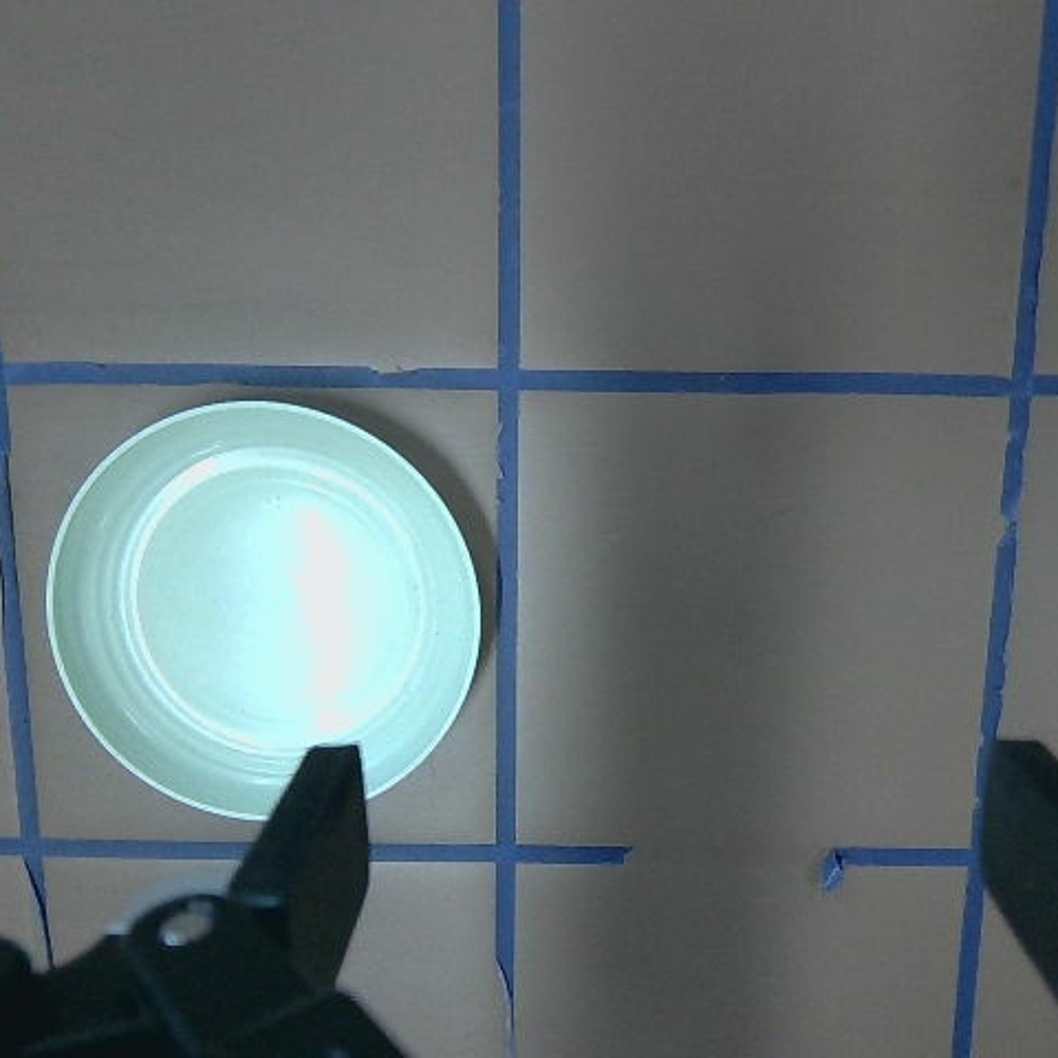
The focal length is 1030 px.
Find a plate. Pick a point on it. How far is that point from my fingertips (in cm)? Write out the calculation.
Where the fingertips would meet: pixel (671, 775), depth ≈ 15.9 cm
Plate: pixel (263, 583), depth ≈ 48.9 cm
Forward = object depth - fingertip depth = 48.9 - 15.9 = 33.0 cm
Right of the fingertips ≈ -17.0 cm
Down from the fingertips ≈ -1.1 cm
Distance = √(forward² + right² + down²) = √(33.0² + (-17.0)² + (-1.1)²) = 37.1 cm
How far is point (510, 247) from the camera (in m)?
0.47
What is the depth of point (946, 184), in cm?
46.3
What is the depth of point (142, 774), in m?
0.49
